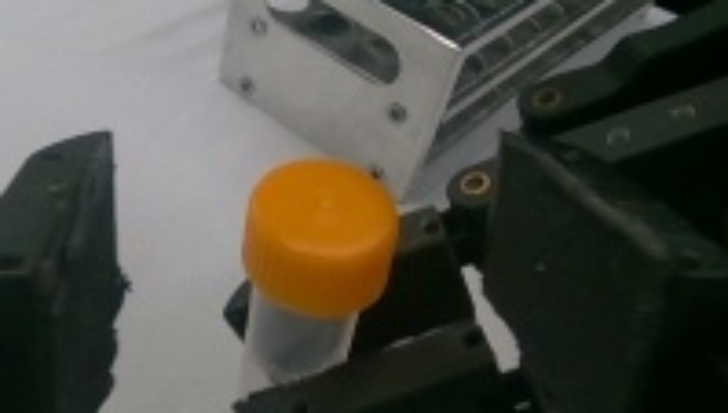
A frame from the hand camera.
Query: i need the depth for pixel (620,158)
Measure in m.
Result: 0.140
Query: How far does pixel (360,392) lie from the point of view of this shot? Measure in m.
Result: 0.119
Query: Under 0.1 m from the camera, pixel (616,261)?
Result: yes
Query: Is pixel (718,20) nearer to the point the photo was taken from than pixel (16,67)?
Result: yes
Query: Work out how far pixel (609,254) is from the camera's viewpoint. Measure in m.
Result: 0.082
Query: what is distance of pixel (246,129) to the camera
Measure in m.
Result: 0.331
